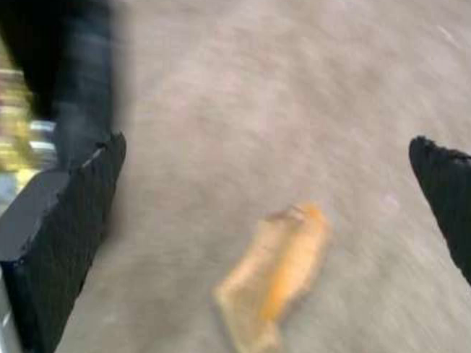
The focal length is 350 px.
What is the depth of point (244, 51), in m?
0.695
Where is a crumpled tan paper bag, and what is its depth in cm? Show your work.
Position in the image: (272, 279)
Edges: (239, 262), (300, 295)
Apparent span = sqrt((300 - 239)**2 + (295 - 262)**2) = 69 px
Actual span ~ 8.6 cm
Depth = focal length * actual span / apparent span = 350 * 8.6 / 69 = 43.6 cm
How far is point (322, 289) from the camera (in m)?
0.463
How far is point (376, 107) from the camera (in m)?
0.640
